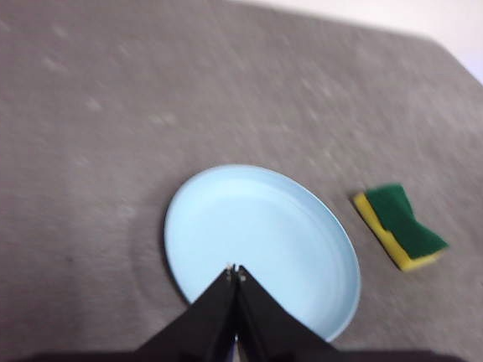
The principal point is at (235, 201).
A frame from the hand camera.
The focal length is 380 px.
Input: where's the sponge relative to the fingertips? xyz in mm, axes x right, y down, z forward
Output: (201, 23, 303)
